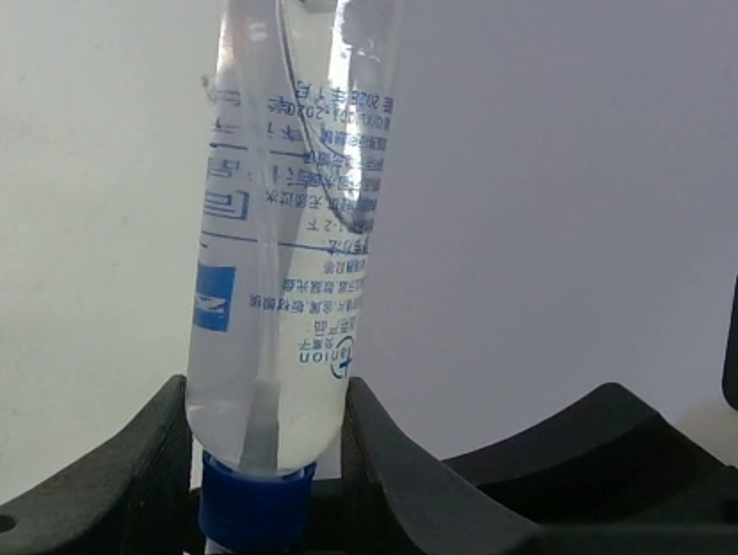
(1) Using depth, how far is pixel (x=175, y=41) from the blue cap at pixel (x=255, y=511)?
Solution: 53.7cm
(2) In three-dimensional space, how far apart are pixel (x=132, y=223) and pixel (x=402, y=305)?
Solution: 31.7cm
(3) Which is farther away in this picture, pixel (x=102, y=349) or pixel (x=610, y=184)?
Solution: pixel (x=610, y=184)
